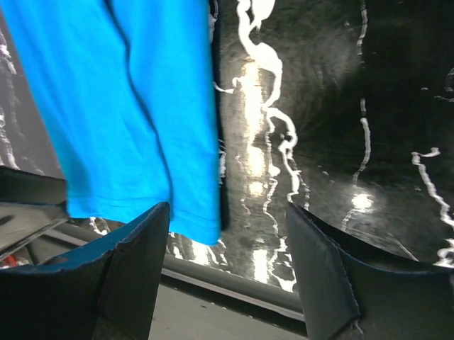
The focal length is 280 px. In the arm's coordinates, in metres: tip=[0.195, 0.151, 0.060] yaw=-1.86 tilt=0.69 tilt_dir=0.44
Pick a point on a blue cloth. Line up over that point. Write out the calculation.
Blue cloth: at (118, 72)
Going straight down, the gripper lands at: (262, 177)
Error right in the image ≈ -0.109 m
Error up in the image ≈ 0.068 m
Image right, in the arm's axes = (cos(yaw), sin(yaw)) = (cos(-1.86), sin(-1.86)) = (-0.285, -0.958)
Image up, in the arm's axes = (-sin(yaw), cos(yaw)) = (0.958, -0.285)
Move = error right · image right + error up · image up = -0.109 · (-0.285, -0.958) + 0.068 · (0.958, -0.285) = (0.096, 0.085) m
Target = tip + move = (0.195, 0.151) + (0.096, 0.085) = (0.291, 0.236) m
Length of the move = √(0.096² + 0.085²) = 0.128 m
Lined up before moving (within 0.02 m)? 0.128 ≥ 0.02, so no
